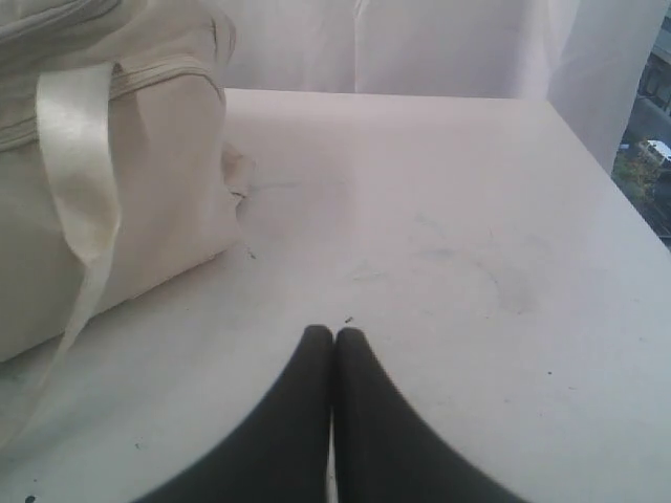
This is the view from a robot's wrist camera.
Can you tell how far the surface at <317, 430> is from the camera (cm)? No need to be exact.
8cm
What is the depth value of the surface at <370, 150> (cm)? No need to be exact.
58cm
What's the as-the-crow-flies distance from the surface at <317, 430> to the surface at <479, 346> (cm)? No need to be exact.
29cm
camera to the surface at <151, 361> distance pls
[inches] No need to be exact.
13in
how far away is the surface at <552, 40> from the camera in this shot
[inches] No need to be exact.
29in
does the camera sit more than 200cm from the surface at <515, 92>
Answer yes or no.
no
